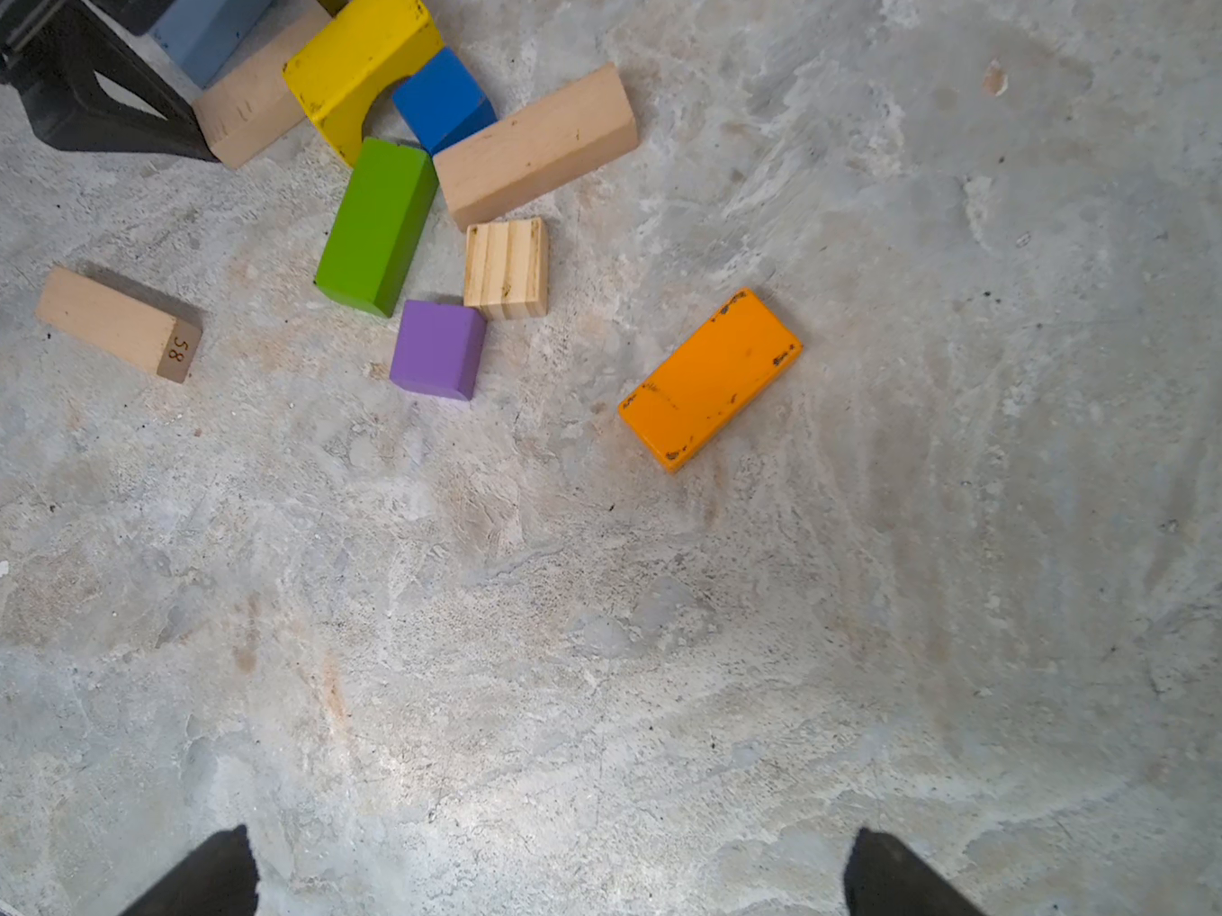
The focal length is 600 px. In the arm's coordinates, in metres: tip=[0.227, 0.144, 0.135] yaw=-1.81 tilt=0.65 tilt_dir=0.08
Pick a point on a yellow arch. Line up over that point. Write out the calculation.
Yellow arch: at (359, 52)
Spot straight below the gripper: (621, 727)
Offset right in the image ≈ -0.090 m
Offset up in the image ≈ 0.235 m
Image right, in the arm's axes = (cos(yaw), sin(yaw)) = (cos(-1.81), sin(-1.81)) = (-0.237, -0.972)
Image up, in the arm's axes = (-sin(yaw), cos(yaw)) = (0.972, -0.237)
Move = offset right * image right + offset up * image up = -0.090 * (-0.237, -0.972) + 0.235 * (0.972, -0.237) = (0.250, 0.032) m
Target = tip + move = (0.227, 0.144) + (0.250, 0.032) = (0.477, 0.176) m
Distance to move = sqrt(0.250^2 + 0.032^2) = 0.252 m
Lined up before moving (within 0.02 m)? 0.252 >= 0.02, so no
